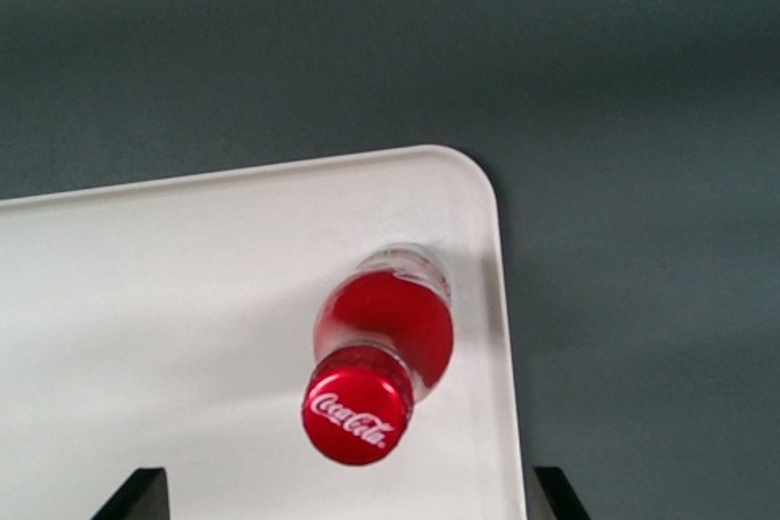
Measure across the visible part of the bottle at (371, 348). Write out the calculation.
Actual span: about 5.4 cm
Opposite edges: (318, 313), (432, 389)
Span in pixels = sqrt((432 - 318)^2 + (389 - 313)^2) = 137 px
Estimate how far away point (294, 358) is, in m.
0.34
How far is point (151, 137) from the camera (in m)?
0.33
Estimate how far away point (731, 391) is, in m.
0.33
